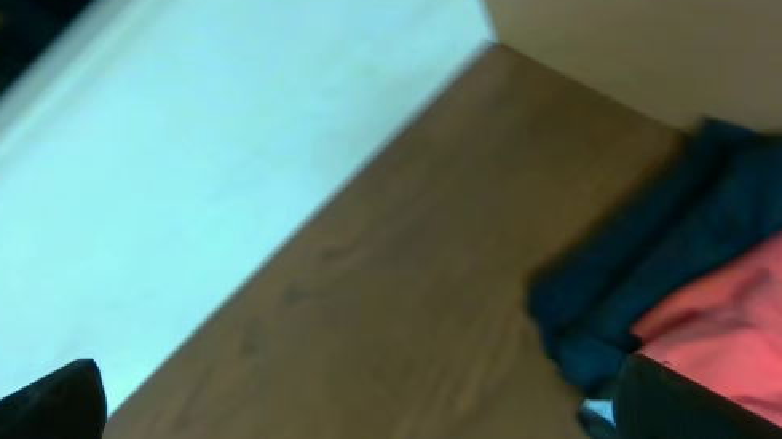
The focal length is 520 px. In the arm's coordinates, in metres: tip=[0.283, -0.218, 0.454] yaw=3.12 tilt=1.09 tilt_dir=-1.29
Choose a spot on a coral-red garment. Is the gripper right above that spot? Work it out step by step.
Coral-red garment: at (760, 331)
Going straight down, the gripper lands: below the picture
Offset right in the picture ≈ 0.122 m
Offset up in the picture ≈ 0.101 m
Picture right, in the arm's axes = (cos(yaw), sin(yaw)) = (cos(3.12), sin(3.12)) = (-1.000, 0.022)
Picture up, in the arm's axes = (-sin(yaw), cos(yaw)) = (-0.022, -1.000)
Move = offset right * picture right + offset up * picture up = 0.122 * (-1.000, 0.022) + 0.101 * (-0.022, -1.000) = (-0.124, -0.098) m
New position = tip + move = (0.283, -0.218) + (-0.124, -0.098) = (0.159, -0.316) m
Length of the move = sqrt((-0.124)^2 + (-0.098)^2) = 0.158 m
Lined up (within 0.02 m)? 0.158 >= 0.02, so no
